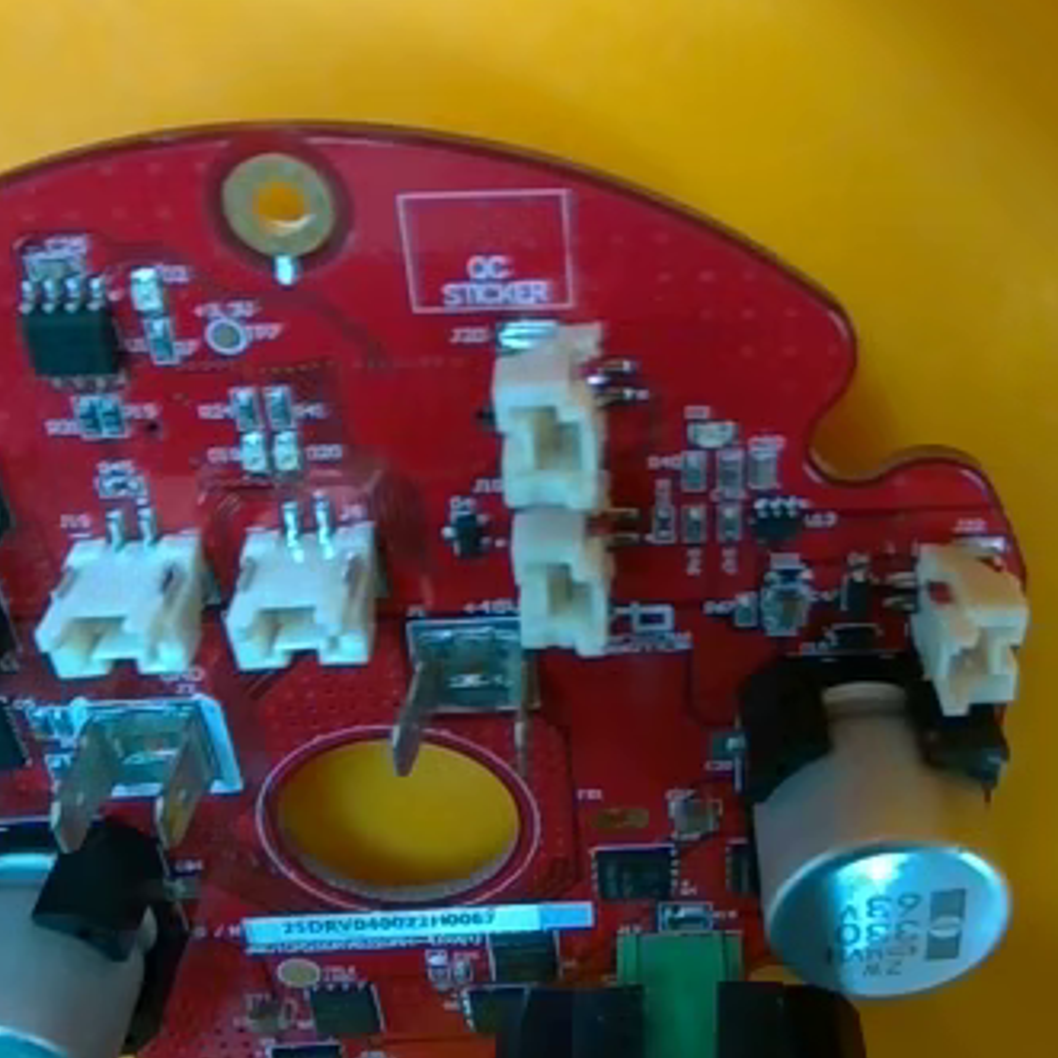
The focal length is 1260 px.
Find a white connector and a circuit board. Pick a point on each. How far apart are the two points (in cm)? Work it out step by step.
White connector: at (966, 631), depth ≈ 8.1 cm
Circuit board: at (215, 465), depth ≈ 8.1 cm
Difference in the image plane ≈ 5.0 cm
Depth difference = 8.1 − 8.1 = 0.0 cm
Straight-line distance = √(difference in the image plane² + depth difference²) = √(5.0² + 0.0²) = 5.0 cm
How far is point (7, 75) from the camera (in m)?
0.08
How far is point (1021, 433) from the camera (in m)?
0.09
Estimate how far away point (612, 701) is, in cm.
9.1
